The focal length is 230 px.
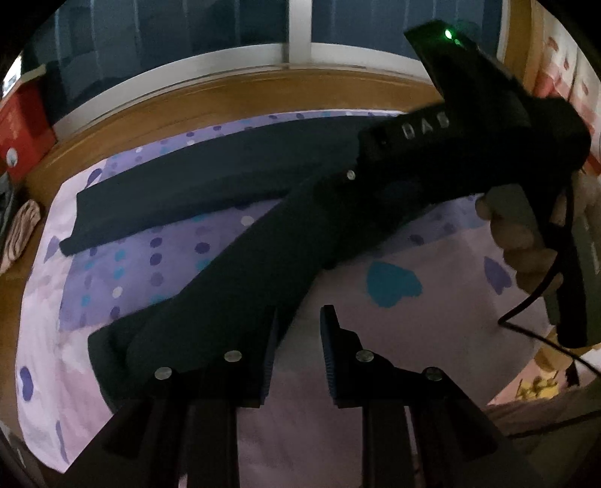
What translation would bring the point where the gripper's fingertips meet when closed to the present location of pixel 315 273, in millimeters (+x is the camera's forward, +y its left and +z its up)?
(14, -13, 22)

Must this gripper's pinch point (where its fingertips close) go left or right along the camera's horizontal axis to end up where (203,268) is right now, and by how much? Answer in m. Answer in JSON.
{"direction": "left", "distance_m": 0.066}

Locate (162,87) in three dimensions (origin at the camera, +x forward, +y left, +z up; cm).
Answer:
(29.8, 25.1, 31.3)

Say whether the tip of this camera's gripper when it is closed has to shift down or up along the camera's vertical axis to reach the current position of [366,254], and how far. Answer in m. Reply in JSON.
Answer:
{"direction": "up", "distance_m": 0.034}

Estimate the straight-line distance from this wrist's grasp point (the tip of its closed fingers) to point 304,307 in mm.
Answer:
8

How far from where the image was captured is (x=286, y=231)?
154 millimetres

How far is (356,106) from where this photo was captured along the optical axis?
33.1 centimetres

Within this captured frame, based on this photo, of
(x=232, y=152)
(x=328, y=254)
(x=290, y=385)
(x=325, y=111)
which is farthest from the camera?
(x=325, y=111)

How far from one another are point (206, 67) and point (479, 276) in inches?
19.62

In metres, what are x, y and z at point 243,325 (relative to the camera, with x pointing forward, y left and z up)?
(0.124, 0.029, -0.041)

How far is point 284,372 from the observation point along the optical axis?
0.113 meters

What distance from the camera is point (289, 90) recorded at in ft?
0.939

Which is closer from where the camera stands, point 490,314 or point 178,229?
point 490,314

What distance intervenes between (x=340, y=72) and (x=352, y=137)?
15.7cm

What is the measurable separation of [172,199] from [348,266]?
159 mm

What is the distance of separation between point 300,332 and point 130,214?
18.7 cm

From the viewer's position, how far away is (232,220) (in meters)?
0.181

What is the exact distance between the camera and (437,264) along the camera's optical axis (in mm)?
145

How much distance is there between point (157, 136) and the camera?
0.269 m

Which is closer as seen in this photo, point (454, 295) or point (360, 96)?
point (454, 295)

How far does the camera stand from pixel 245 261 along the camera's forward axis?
5.68 inches

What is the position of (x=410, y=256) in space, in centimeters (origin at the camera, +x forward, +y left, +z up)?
(15.2, -8.2, -0.3)

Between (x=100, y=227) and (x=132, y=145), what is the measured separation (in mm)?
175

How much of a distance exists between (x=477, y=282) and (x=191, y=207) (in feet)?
0.772

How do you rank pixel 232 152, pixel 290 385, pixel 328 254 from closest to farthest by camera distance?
1. pixel 290 385
2. pixel 328 254
3. pixel 232 152

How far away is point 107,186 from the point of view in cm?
20.3
